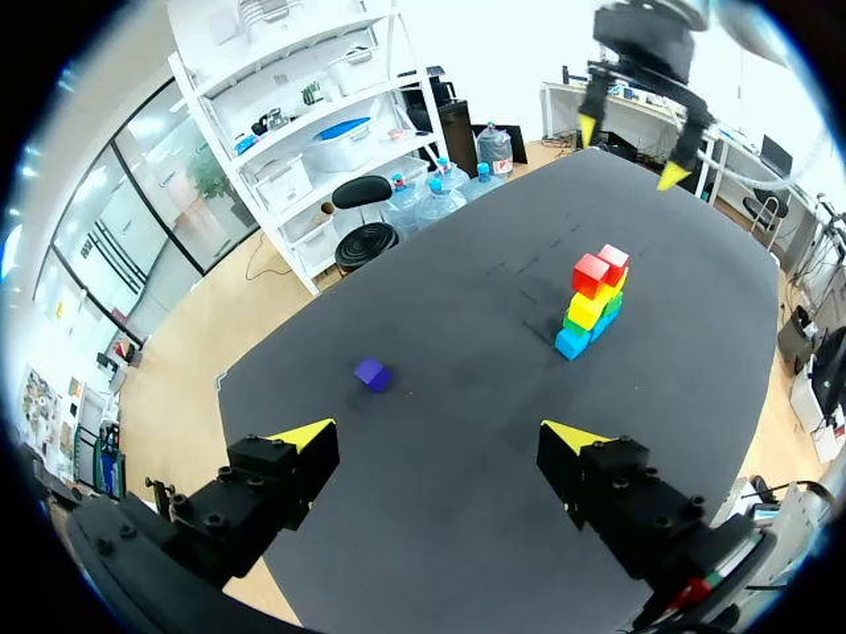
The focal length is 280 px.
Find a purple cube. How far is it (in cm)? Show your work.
Position in the image: (374, 375)
Edges: (361, 362), (385, 386)
Apparent size = √((385 − 361)² + (386 − 362)²) = 34 px
Real size ≈ 4.3 cm
Depth = focal length × real size ÷ apparent size = 280 × 4.3 ÷ 34 = 35.4 cm
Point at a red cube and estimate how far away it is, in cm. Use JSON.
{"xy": [588, 271], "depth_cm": 24.1}
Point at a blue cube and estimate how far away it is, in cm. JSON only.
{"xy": [571, 344], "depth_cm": 29.8}
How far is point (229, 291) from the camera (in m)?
1.927
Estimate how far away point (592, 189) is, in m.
0.514
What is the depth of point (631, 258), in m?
0.382
